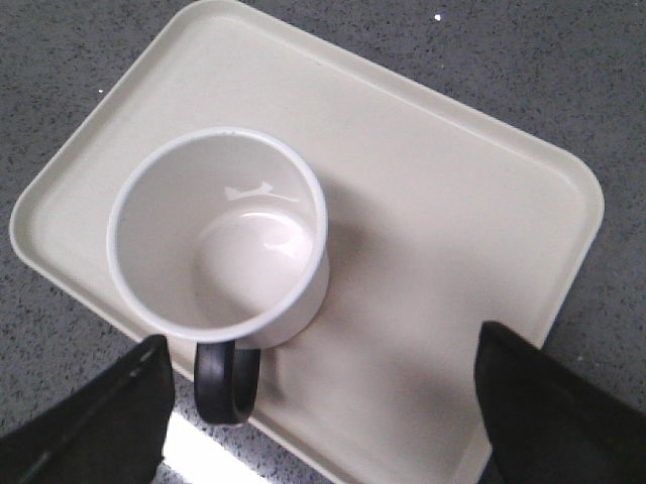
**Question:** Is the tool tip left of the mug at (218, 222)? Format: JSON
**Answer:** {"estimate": false}

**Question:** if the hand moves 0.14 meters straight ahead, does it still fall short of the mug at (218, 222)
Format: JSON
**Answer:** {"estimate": true}

